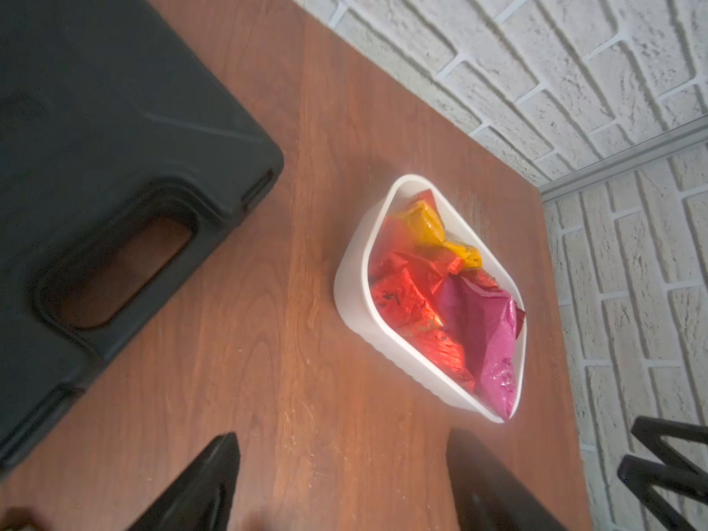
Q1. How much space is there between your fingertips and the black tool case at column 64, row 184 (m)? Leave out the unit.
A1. 0.168

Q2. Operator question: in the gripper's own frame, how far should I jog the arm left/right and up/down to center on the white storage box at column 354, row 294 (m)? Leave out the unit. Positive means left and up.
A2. (-0.007, -0.038)

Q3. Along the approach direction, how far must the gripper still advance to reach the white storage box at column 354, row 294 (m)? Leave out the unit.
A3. 0.151

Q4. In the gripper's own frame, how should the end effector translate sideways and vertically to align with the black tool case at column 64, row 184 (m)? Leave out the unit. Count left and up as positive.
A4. (0.134, 0.060)

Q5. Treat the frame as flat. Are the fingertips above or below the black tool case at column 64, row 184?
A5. below

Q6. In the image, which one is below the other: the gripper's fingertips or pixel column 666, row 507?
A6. pixel column 666, row 507

